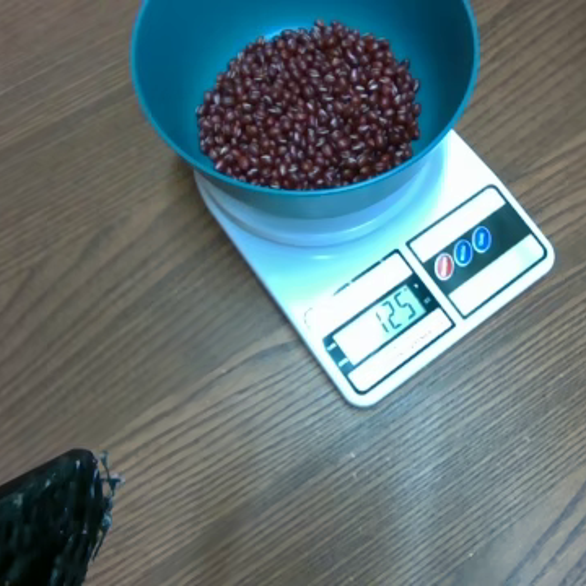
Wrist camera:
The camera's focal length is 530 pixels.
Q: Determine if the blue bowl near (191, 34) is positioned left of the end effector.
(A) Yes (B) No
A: A
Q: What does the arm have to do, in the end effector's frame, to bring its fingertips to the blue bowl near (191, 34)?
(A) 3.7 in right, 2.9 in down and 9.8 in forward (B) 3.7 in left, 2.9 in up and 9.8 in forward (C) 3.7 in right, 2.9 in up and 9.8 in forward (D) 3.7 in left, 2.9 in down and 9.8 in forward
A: B
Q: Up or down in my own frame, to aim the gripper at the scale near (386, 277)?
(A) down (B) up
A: A
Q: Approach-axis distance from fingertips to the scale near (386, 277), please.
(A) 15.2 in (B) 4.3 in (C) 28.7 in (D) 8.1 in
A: D
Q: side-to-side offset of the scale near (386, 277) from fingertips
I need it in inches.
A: 0.5 in right.
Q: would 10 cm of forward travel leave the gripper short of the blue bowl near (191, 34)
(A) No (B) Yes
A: B
